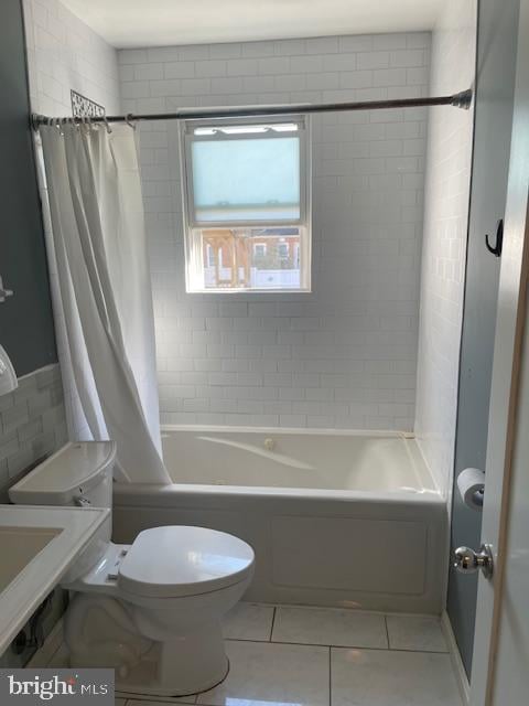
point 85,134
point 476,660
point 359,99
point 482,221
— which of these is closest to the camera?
point 476,660

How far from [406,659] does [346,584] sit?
37cm

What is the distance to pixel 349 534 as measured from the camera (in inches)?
88.4

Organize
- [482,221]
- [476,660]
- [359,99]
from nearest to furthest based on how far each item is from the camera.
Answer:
[476,660], [482,221], [359,99]

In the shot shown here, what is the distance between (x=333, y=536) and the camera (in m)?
2.26

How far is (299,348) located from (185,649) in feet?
5.74

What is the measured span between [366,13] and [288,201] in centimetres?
98

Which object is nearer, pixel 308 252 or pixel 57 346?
pixel 57 346

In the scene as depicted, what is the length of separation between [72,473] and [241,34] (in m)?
2.36

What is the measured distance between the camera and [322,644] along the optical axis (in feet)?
6.93

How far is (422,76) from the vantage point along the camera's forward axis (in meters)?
2.80

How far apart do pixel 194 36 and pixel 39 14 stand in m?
0.89

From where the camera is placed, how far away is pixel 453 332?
6.84 feet

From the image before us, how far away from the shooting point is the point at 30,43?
2.06 meters

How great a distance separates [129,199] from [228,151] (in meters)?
1.06

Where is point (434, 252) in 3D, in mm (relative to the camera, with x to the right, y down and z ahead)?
(837, -496, 2584)

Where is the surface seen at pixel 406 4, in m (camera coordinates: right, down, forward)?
(0.66, -1.62, 2.45)

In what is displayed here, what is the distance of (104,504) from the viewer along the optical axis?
6.61 feet

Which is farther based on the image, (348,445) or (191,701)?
(348,445)

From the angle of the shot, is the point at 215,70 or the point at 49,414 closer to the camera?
the point at 49,414

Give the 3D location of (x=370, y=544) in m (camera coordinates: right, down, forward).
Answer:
(0.45, 0.82, 2.24)

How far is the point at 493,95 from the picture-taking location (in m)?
1.59

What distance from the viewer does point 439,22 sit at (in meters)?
2.56
